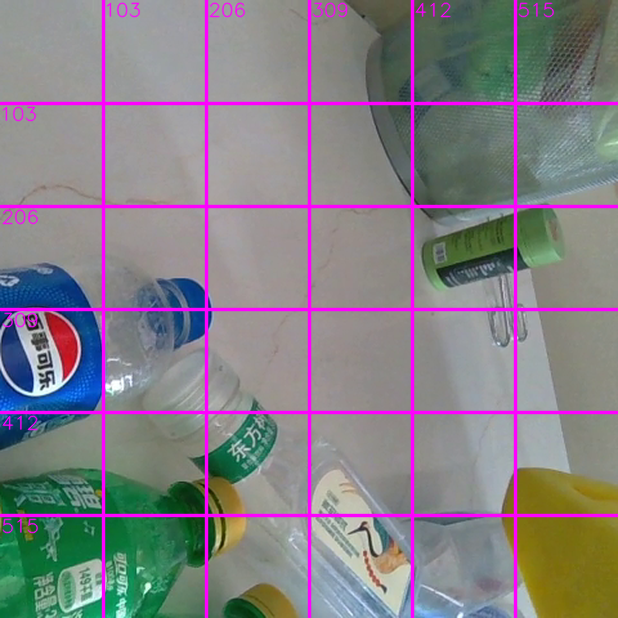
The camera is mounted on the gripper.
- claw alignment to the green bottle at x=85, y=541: 1.8 in to the left, 2.0 in down
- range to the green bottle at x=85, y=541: 5.6 in
